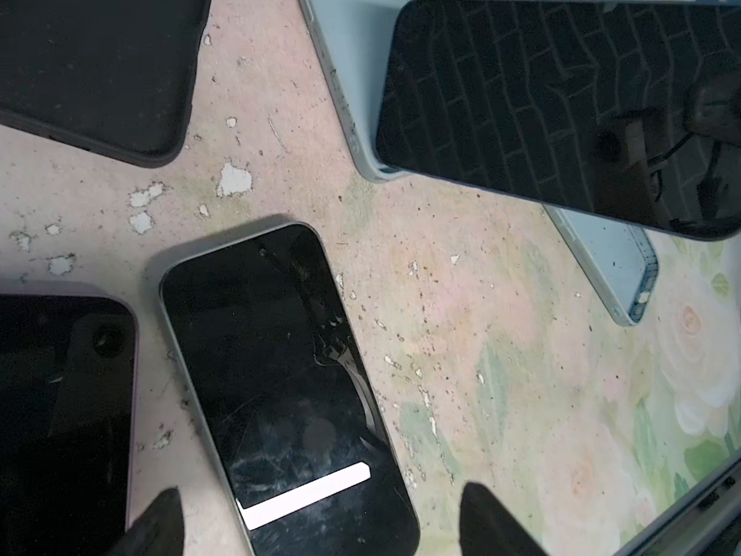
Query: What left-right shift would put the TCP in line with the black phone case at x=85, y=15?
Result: Left by 86 millimeters.
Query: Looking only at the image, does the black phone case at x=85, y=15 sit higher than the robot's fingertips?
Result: Yes.
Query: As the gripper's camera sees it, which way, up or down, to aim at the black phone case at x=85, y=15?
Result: Up.
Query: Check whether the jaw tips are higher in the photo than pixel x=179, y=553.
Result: Yes.
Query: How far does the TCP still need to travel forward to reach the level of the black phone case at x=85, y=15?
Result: 120 millimeters.
